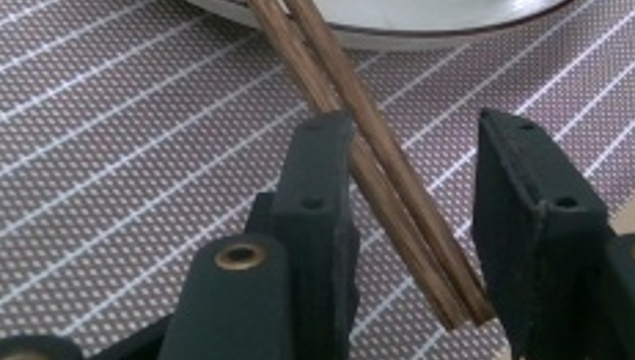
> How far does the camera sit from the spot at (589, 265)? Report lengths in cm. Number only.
7.2
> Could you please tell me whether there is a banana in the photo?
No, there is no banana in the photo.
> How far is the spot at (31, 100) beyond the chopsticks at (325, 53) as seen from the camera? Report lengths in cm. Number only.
4.3
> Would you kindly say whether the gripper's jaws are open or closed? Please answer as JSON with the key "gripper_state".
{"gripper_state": "open"}
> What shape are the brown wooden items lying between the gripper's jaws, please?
They are long, thin and straight, like slender sticks.
